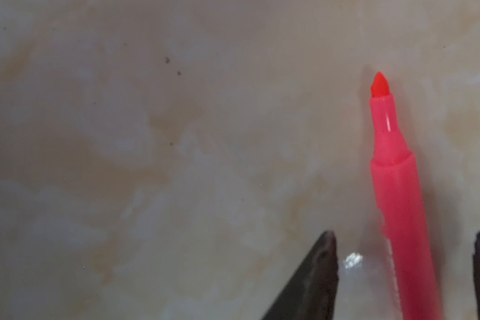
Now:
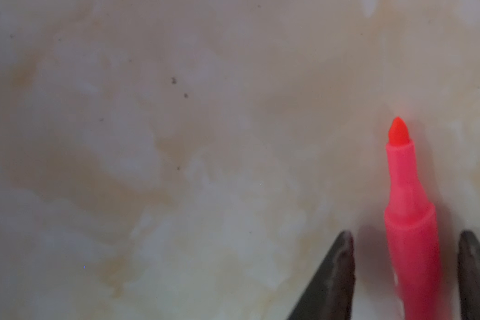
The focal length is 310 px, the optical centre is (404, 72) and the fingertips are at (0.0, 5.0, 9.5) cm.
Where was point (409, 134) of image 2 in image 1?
[389, 87]
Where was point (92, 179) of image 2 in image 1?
[84, 163]
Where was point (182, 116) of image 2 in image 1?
[174, 93]
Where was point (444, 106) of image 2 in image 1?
[415, 64]
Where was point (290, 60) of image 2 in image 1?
[276, 33]
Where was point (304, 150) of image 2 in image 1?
[292, 115]
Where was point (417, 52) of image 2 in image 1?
[390, 18]
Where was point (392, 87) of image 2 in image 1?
[369, 50]
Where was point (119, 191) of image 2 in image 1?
[112, 172]
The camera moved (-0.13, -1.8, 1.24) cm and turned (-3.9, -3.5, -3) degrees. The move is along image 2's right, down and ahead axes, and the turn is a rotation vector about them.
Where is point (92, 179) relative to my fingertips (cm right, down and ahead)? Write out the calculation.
Same point in image 1: (84, 163)
Lens distortion: small
Without the rotation = (84, 163) rotated by (3.9, 3.5, 3) degrees = (122, 121)
Parallax in y = 121 - 179 = -58 px
Pixels from centre = 121 - 72 = 49 px
Depth = (focal length × move down - pixels from centre × move ahead) / parallax = (310 × (-1.8) - 49 × 1.24) / (-58) = (-558 - 60.76) / (-58) = -618.76 / (-58) = 10.7 cm
Right of the camera ≈ -10.8 cm
Down from the camera ≈ 3.5 cm
From the fingertips = (right, down, depth) - fingertips = (-10.8, 3.5, 10.7) - (0.0, 5.0, 9.5) = (-10.8, -1.5, 1.2) cm
Between the fingers? no
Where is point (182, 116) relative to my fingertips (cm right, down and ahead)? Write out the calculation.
Same point in image 1: (174, 93)
Lens distortion: small
Without the rotation = (174, 93) rotated by (3.9, 3.5, 3) degrees = (202, 60)
Parallax in y = 60 - 116 = -56 px
Pixels from centre = 60 - 72 = -12 px
Depth = (focal length × move down - pixels from centre × move ahead) / parallax = (310 × (-1.8) - (-12) × 1.24) / (-56) = (-558 - (-14.88)) / (-56) = -543.12 / (-56) = 9.7 cm
Right of the camera = (x - centre x) × depth / focal length = (182 - 404) × 9.7 / 310 = -6.9 cm
Down from the camera = (y - centre y) × depth / focal length = (116 - 72) × 9.7 / 310 = 1.4 cm
From the fingertips = (right, down, depth) - fingertips = (-6.9, 1.4, 9.7) - (0.0, 5.0, 9.5) = (-6.9, -3.6, 0.2) cm
Between the fingers? no
